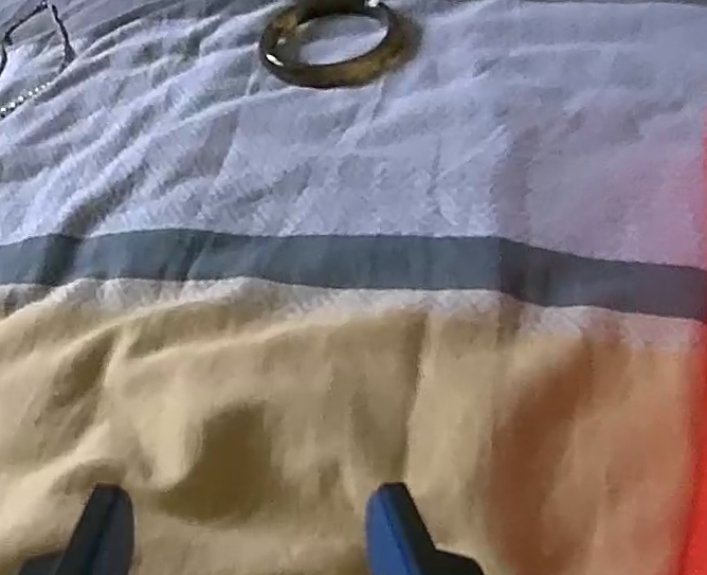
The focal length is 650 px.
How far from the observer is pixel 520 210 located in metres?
0.238

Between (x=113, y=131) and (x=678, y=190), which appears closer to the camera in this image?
(x=678, y=190)

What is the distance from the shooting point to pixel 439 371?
19.6cm

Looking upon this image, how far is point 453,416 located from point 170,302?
0.109 m

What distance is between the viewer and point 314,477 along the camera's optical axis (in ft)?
0.586

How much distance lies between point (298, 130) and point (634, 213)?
146 millimetres

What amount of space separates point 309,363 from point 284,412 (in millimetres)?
18

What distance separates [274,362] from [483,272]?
77 millimetres

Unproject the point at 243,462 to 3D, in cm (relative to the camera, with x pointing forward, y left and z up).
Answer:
(18.1, 3.1, -5.0)

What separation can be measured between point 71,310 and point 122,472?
0.081m

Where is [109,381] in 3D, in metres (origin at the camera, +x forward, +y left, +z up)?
(0.206, 0.082, -0.031)

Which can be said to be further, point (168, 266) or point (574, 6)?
point (574, 6)

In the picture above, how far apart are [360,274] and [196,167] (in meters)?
0.096

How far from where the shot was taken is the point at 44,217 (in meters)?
0.268

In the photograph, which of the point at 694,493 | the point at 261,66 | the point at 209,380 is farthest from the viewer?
the point at 261,66

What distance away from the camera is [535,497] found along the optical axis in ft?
0.562

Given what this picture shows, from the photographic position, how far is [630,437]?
0.181 meters

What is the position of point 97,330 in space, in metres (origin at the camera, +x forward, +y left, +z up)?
(0.221, 0.092, -0.015)

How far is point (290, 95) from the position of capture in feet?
0.985

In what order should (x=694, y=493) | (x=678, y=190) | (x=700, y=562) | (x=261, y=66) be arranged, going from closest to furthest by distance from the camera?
(x=700, y=562) → (x=694, y=493) → (x=678, y=190) → (x=261, y=66)

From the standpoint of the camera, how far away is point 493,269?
0.221 metres

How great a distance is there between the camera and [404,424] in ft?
0.610
